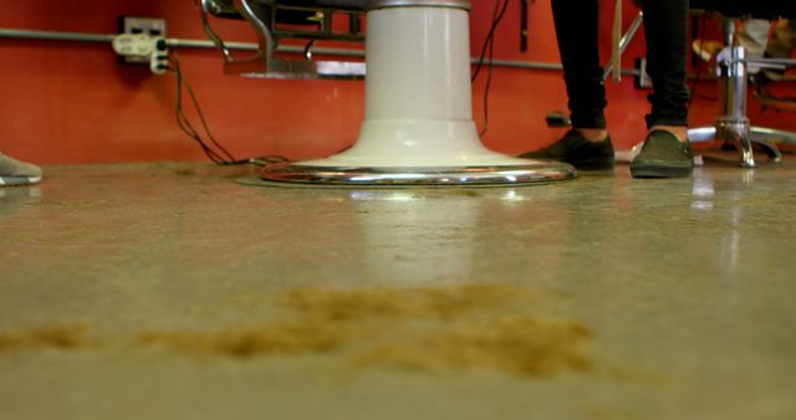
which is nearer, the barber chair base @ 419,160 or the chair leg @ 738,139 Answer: The barber chair base
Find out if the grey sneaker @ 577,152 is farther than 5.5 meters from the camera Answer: Nope
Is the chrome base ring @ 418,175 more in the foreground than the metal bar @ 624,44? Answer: Yep
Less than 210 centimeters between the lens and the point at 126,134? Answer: Nope
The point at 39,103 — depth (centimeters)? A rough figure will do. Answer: ~311 centimeters
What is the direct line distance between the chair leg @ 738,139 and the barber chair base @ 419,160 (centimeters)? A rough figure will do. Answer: ~112 centimeters
